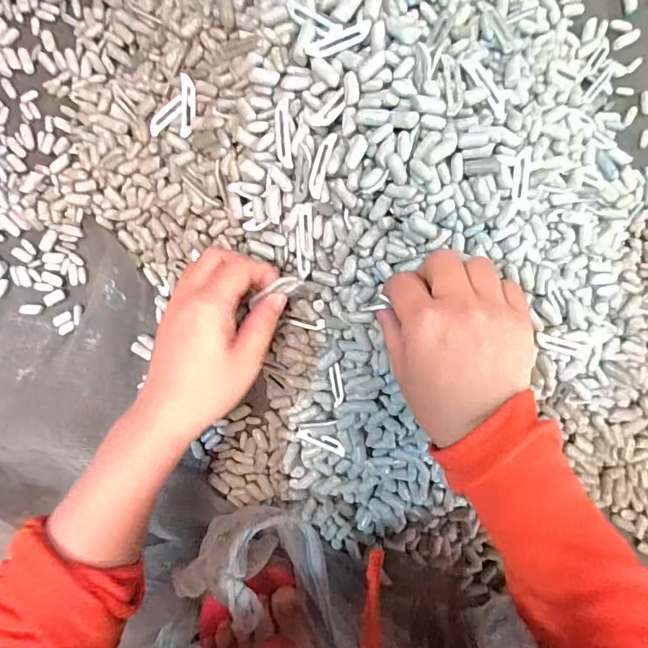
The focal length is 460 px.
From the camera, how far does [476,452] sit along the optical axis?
0.236 metres

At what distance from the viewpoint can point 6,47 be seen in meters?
0.381

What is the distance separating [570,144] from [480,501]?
0.259 metres

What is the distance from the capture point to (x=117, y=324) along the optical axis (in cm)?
37.7

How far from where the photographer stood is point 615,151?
1.190 feet

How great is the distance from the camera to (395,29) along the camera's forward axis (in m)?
0.272

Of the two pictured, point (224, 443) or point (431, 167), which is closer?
point (431, 167)

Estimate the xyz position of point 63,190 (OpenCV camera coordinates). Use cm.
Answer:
(-21.2, -10.9, 37.6)

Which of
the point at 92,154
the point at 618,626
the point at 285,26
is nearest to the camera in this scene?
the point at 618,626

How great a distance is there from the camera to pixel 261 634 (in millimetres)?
373

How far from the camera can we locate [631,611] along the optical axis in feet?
0.697

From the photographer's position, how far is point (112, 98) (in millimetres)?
363

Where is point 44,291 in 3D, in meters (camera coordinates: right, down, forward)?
(-0.240, -0.028, 0.397)

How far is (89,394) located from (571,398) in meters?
0.380

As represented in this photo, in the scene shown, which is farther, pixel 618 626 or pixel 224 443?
pixel 224 443

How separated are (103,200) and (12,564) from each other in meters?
0.261

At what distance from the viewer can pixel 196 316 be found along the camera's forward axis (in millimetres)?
276

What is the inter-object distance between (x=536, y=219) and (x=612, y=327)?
10.4 centimetres

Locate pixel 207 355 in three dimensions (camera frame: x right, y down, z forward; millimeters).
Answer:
(-69, 19, 275)

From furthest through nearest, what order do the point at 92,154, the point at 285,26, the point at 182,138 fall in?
the point at 92,154
the point at 182,138
the point at 285,26

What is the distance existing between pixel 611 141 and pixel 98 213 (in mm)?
410

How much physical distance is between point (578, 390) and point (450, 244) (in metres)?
0.152

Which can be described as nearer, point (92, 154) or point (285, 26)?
point (285, 26)
